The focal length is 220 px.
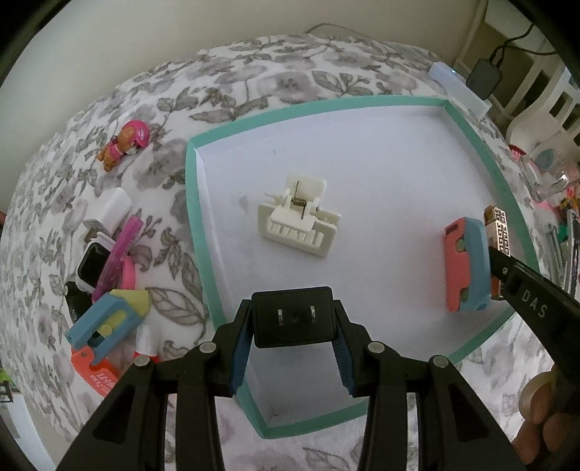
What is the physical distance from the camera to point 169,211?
178 millimetres

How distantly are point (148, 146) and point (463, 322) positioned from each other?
1.194 feet

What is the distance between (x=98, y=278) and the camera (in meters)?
0.139

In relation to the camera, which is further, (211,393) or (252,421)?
(252,421)

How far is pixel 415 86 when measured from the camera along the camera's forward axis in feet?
0.704

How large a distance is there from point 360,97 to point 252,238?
16.4 centimetres

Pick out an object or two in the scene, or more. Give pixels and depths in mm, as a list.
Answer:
- black plug (293,317): 95 mm
- white clip (297,221): 117 mm
- teal-rimmed tray (192,203): 148 mm
- pink-and-blue block (466,265): 122 mm

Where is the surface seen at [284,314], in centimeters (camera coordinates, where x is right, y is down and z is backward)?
(-0.2, 2.9, -9.6)

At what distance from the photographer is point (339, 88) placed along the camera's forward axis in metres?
0.210

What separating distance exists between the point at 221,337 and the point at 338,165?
159 millimetres

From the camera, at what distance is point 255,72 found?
22.6 centimetres

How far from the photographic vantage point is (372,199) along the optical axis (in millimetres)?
167

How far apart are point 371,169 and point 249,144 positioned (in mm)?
111

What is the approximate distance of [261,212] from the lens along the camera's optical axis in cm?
13.9

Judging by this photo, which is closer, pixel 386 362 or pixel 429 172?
pixel 386 362

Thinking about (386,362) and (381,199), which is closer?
(386,362)

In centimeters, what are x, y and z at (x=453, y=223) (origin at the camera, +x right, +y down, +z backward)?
(12.9, -2.0, -13.9)

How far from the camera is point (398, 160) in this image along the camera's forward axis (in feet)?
0.581
